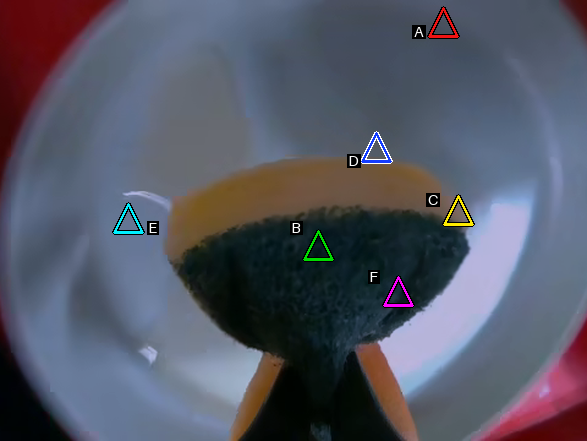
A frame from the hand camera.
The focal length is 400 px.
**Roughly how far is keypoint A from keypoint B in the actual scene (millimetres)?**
87 mm.

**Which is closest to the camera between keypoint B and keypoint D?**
Keypoint B.

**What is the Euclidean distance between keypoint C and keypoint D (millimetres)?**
40 mm.

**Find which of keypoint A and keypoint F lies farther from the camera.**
Keypoint A.

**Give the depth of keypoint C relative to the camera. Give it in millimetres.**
140 mm.

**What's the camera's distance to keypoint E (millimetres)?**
124 mm.

